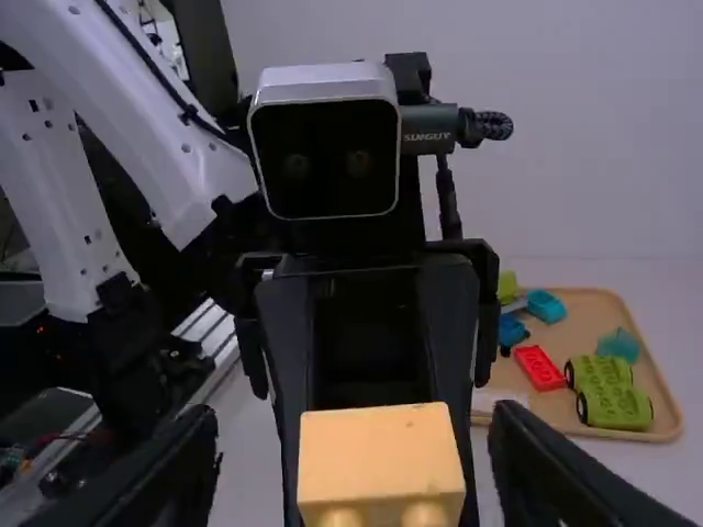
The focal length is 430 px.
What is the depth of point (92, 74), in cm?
24.4
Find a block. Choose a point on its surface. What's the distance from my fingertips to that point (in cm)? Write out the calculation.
Where the fingertips would meet: pixel (355, 426), depth ~ 9.5 cm
Block: pixel (381, 461), depth ~ 8.1 cm
Ahead = object depth - fingertip depth = 8.1 - 9.5 = -1.4 cm
Right of the fingertips ~ 0.5 cm
Down from the fingertips ~ 0.2 cm
Total distance = sqrt(ahead**2 + right**2 + down**2) = sqrt((-1.4)**2 + 0.5**2 + 0.2**2) = 1.5 cm
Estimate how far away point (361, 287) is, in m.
0.144
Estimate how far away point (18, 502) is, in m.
0.399
